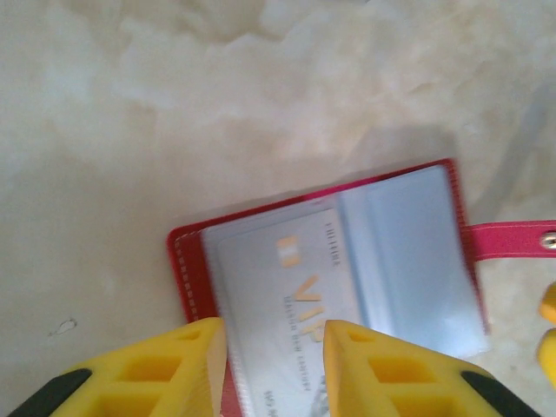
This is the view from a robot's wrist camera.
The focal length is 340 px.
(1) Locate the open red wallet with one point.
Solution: [408, 251]
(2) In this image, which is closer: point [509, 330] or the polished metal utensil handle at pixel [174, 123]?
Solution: polished metal utensil handle not found
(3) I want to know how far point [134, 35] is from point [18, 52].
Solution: 4cm
